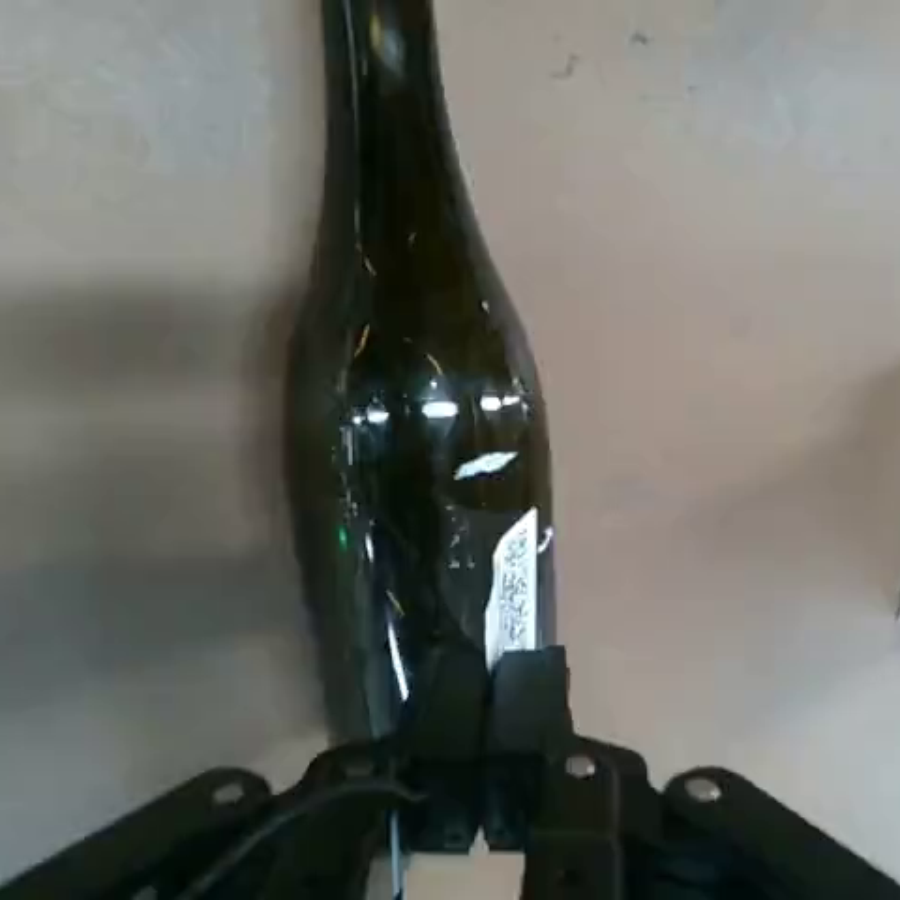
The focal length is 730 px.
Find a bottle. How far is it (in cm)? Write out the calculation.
Pixel: (415, 417)
Opposite edges: (290, 374), (529, 354)
Size in pixels = √((529 − 290)² + (374 − 354)²) = 240 px
Real size ≈ 7.1 cm
Distance = focal length × real size / size in pixels = 730 × 7.1 / 240 = 21.6 cm
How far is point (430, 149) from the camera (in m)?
0.201
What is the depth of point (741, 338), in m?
0.350
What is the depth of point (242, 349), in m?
0.239
